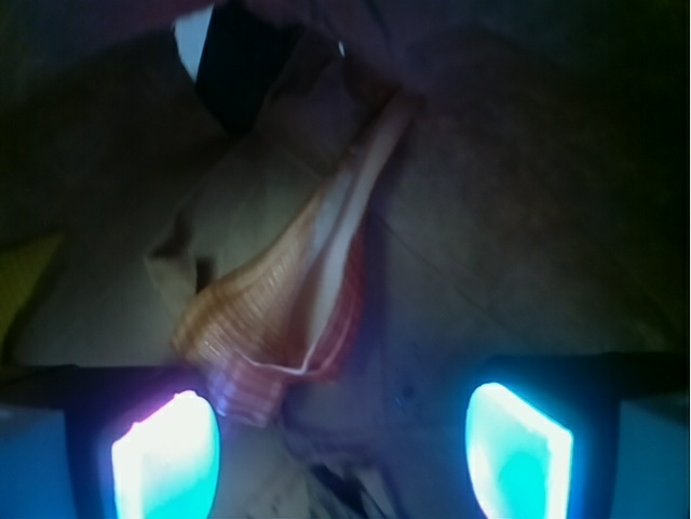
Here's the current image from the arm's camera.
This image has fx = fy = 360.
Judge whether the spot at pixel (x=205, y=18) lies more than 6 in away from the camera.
No
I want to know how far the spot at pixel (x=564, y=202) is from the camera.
3.2 in
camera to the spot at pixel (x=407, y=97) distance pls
3.2 in
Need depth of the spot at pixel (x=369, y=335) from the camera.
3.3 in
